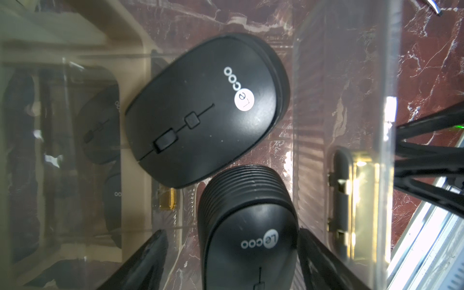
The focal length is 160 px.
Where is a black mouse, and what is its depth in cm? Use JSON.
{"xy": [213, 104], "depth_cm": 8.0}
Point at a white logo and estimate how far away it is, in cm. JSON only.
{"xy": [269, 241], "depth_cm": 9.1}
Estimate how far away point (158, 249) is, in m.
0.08
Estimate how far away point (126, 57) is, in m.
0.10
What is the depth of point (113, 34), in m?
0.10
